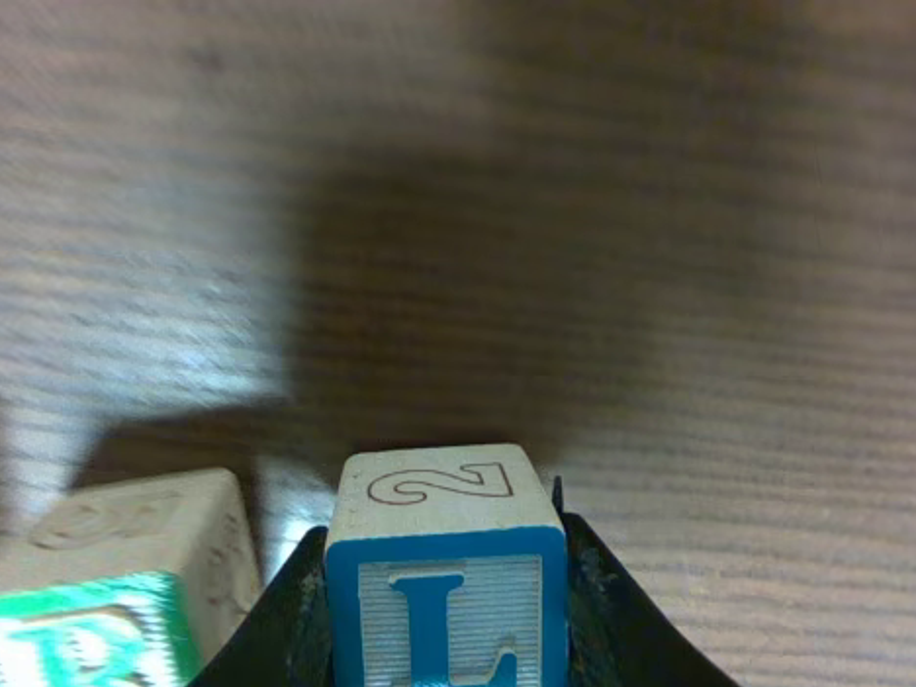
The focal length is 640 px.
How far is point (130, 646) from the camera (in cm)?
7.9
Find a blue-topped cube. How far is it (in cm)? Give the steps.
Location: (445, 547)
Endpoints: (327, 575), (566, 572)
Apparent size = √((566 - 327)² + (575 - 572)²) = 239 px
Real size ≈ 2.8 cm
Distance = focal length · real size / apparent size = 640 · 2.8 / 239 = 7.5 cm
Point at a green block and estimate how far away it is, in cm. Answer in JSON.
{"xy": [67, 644], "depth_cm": 7.8}
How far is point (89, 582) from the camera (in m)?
0.08
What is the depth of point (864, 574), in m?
0.12
